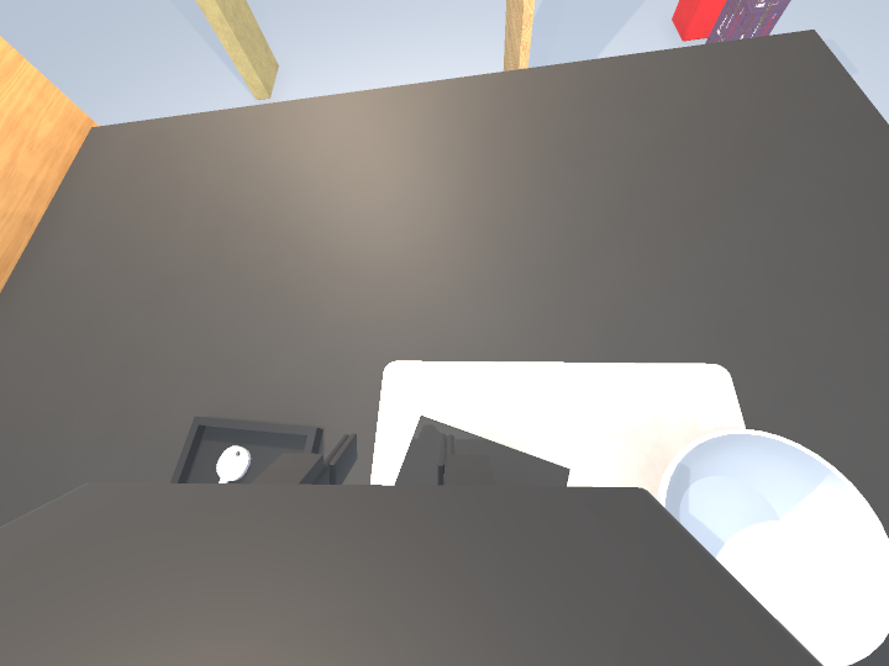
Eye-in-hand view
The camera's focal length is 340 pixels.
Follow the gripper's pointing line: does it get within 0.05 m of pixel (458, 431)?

Yes.

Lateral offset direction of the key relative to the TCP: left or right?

left

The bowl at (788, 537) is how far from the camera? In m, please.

0.226

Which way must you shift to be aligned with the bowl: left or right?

right

